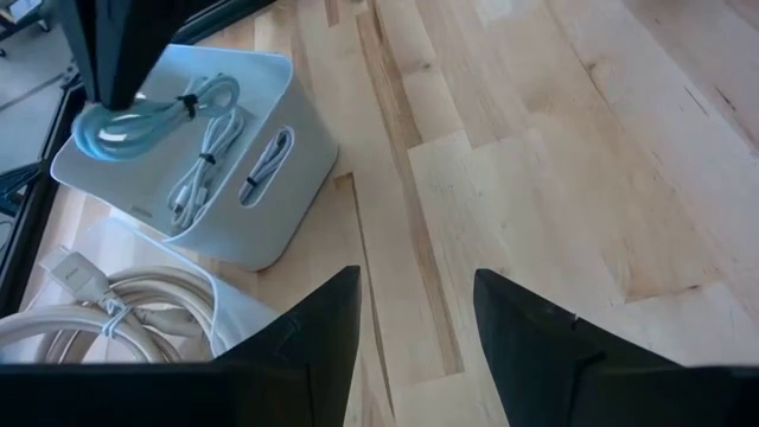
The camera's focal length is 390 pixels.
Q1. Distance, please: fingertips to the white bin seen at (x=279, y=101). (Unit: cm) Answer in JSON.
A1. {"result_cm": 16.9}

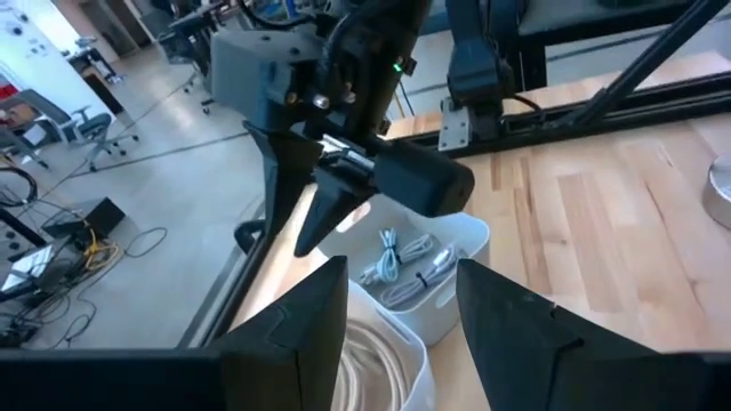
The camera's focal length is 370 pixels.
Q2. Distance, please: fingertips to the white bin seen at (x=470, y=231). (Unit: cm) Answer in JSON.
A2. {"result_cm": 32.3}

